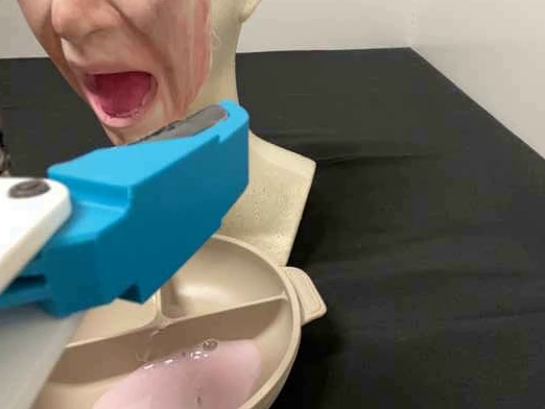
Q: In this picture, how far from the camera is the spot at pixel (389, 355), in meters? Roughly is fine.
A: 0.31 meters.
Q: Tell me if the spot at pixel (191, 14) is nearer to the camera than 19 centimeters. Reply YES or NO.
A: NO.
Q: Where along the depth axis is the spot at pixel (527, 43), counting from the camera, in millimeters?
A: 533 millimeters.
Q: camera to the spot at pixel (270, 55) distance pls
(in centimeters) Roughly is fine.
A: 94 centimeters.
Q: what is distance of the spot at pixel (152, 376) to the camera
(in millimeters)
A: 297 millimeters.
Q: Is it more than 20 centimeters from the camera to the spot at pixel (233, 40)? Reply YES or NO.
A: YES.
